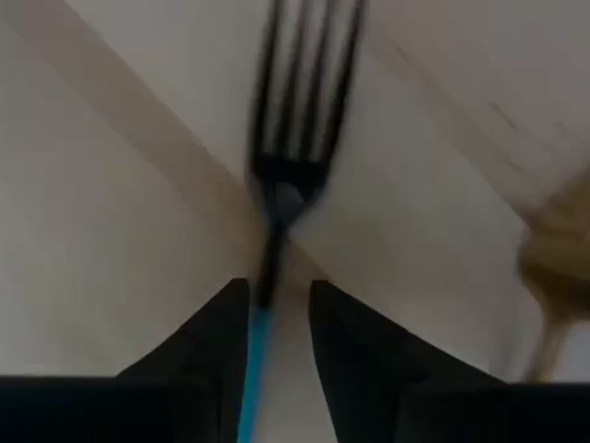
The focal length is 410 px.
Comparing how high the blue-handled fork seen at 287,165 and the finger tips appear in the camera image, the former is higher.
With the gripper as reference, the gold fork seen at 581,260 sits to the right.
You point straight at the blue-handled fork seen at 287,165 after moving 0.000 m to the right and 0.034 m up.
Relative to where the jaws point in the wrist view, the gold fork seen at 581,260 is 0.013 m up.
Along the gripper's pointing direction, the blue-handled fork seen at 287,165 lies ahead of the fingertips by 0.014 m.
